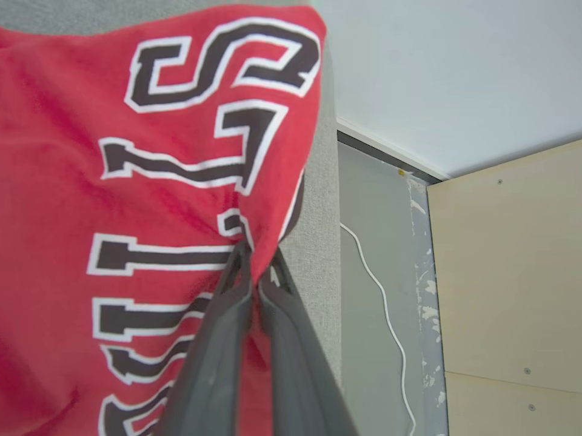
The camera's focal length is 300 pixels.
(1) Quick one: depth of the point at (354, 108)? Measure in meters. Return JSON.
Solution: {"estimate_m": 0.675}
(2) Can you see whether the point at (415, 24) or the point at (533, 410) is farther from the camera? Return JSON.
Solution: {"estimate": "point at (533, 410)"}
(3) Tell me the distance from the viewpoint to the point at (519, 307). Measure in meters. Return JSON.
Solution: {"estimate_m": 0.704}
(4) What's the distance to the point at (327, 284) from the camera position? Measure in meters. Return JSON.
Solution: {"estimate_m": 0.243}
(5) At what distance from the camera does the point at (555, 378) appear? Measure in meters. Return JSON.
Solution: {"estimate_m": 0.596}
